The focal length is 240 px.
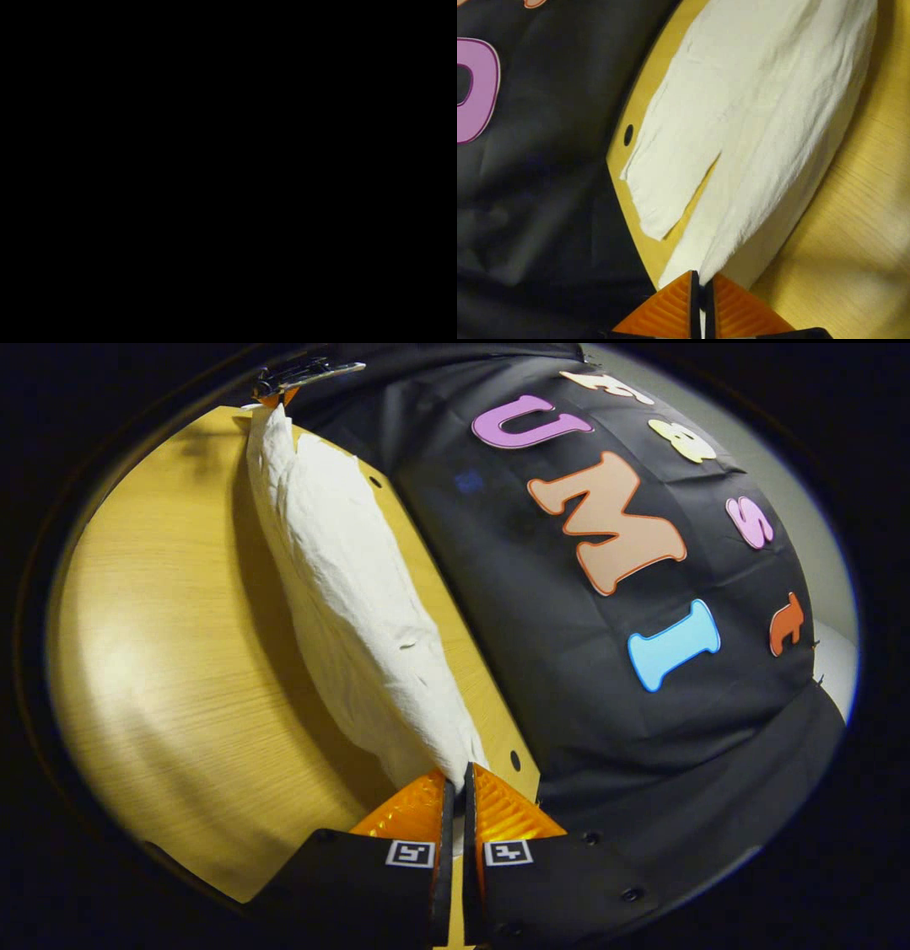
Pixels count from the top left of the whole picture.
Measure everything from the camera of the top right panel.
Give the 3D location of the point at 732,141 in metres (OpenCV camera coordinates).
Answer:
(0.054, -0.035, 0.260)

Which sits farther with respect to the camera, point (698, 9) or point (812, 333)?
point (698, 9)

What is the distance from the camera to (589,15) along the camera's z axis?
416 millimetres

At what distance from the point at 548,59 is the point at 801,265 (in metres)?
0.610

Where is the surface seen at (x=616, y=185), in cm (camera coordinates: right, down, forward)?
(-16.4, 4.2, 55.8)

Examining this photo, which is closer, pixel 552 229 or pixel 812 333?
pixel 812 333

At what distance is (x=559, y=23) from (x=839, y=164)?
60.0cm

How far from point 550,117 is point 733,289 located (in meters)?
0.557

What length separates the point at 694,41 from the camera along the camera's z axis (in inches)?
14.29

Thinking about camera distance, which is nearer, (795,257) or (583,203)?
(795,257)

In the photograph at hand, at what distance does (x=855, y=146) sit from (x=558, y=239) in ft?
2.416

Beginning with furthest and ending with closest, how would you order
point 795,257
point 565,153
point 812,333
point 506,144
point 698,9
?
point 565,153 → point 506,144 → point 698,9 → point 795,257 → point 812,333

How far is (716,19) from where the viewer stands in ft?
1.041

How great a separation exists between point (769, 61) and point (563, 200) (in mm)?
613

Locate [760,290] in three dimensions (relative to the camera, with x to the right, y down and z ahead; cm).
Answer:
(7.3, 13.6, 19.6)

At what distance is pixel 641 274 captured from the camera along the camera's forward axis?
2.469ft

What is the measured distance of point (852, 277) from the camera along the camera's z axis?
0.129 meters

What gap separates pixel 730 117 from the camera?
26.9 centimetres

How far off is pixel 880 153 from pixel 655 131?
35.5cm

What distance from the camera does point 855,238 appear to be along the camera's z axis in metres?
0.137

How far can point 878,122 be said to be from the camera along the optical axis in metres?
0.132

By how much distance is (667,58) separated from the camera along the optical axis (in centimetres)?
44.7

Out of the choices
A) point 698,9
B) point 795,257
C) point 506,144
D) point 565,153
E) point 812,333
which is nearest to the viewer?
point 812,333
